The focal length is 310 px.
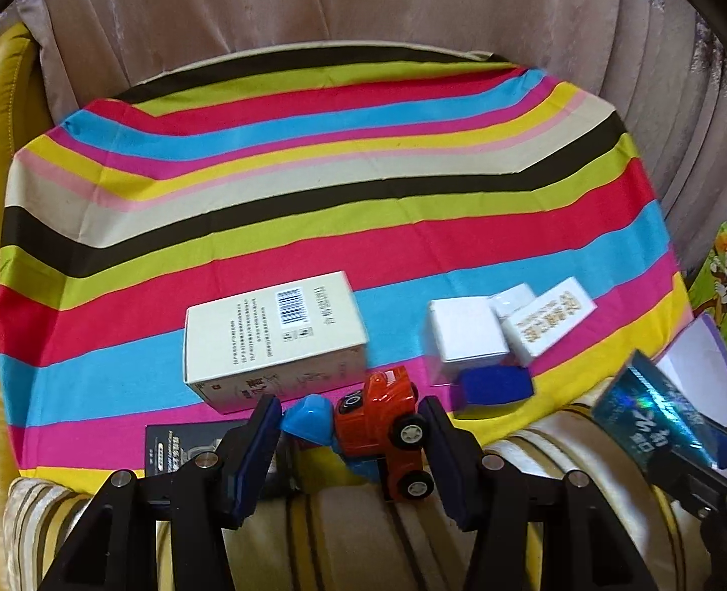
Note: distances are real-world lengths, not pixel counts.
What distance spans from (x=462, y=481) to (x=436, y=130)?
0.499 m

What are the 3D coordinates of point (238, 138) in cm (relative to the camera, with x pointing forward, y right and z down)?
(41.7, -19.4, -25.4)

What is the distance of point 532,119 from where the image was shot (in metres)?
0.408

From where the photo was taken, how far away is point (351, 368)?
165mm

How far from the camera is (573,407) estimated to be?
15.2cm

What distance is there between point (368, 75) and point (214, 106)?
0.278 m

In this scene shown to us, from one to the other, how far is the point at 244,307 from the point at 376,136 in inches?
14.56

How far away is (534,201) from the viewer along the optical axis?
13.15 inches

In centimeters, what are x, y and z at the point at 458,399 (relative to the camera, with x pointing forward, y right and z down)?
(16.7, 5.6, 6.0)

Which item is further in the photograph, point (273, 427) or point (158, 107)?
point (158, 107)

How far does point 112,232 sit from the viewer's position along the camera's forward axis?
27.9cm

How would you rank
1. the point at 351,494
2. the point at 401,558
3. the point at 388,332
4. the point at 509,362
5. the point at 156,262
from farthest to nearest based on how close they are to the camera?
the point at 156,262
the point at 388,332
the point at 509,362
the point at 351,494
the point at 401,558

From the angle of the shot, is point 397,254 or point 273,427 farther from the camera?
point 397,254

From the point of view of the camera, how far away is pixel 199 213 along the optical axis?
0.297m

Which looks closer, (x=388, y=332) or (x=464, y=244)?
(x=388, y=332)

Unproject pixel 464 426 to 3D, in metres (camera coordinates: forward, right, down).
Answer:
(0.170, 0.063, 0.079)

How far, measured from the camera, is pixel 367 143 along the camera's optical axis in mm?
402

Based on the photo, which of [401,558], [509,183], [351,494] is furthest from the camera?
[509,183]

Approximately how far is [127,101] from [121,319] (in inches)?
17.49

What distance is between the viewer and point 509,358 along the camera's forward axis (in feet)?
0.534

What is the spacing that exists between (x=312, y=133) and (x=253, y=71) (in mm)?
183

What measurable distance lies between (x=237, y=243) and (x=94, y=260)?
0.634 ft

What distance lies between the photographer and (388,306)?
8.92 inches
